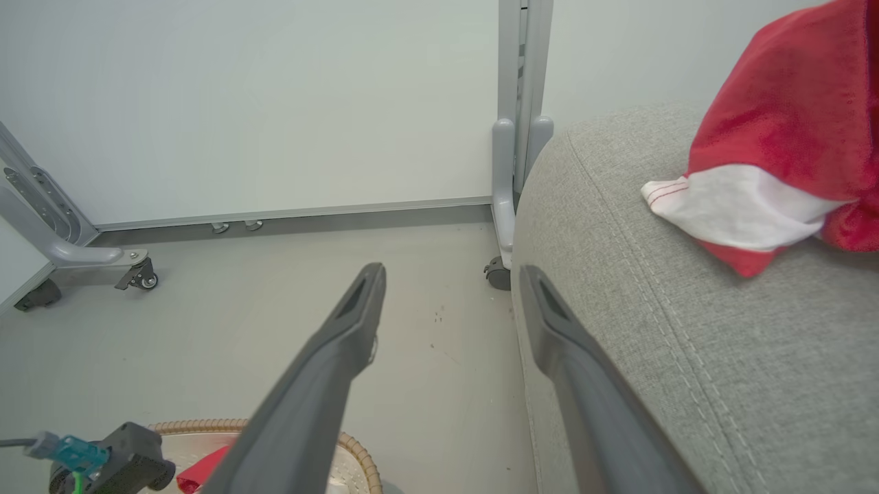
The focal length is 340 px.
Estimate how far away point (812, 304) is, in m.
0.13
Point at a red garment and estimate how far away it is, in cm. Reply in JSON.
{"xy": [790, 116], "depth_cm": 13.7}
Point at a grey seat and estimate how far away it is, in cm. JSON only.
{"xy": [687, 343], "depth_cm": 15.0}
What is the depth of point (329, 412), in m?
0.07
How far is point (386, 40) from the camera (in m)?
0.52
